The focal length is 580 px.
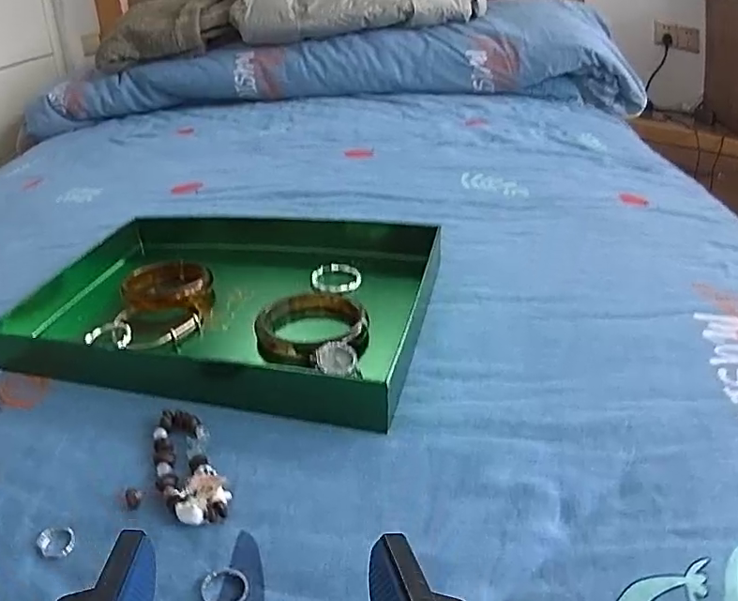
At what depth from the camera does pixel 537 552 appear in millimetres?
233

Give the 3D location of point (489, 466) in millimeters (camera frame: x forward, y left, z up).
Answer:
(280, -63, -81)

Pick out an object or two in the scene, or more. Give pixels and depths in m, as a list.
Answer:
- bedspread (579,507): 0.255 m

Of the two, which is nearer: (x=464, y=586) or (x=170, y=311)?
(x=464, y=586)

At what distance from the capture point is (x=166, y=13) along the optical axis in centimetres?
129.3

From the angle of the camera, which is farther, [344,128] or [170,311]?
[344,128]

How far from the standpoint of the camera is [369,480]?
0.27 m

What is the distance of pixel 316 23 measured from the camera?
122.7cm

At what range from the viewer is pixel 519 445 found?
0.955 ft

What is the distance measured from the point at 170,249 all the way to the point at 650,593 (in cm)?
48.2

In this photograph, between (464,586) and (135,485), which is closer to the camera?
(464,586)

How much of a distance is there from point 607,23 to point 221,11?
1.03m

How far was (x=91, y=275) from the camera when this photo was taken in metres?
0.47

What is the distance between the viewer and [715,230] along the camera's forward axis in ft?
1.94

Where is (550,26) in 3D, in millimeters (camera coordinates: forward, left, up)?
(1246, -459, 667)

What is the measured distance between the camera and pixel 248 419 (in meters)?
0.31

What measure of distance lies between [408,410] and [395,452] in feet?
0.11

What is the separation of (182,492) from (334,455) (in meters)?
0.08
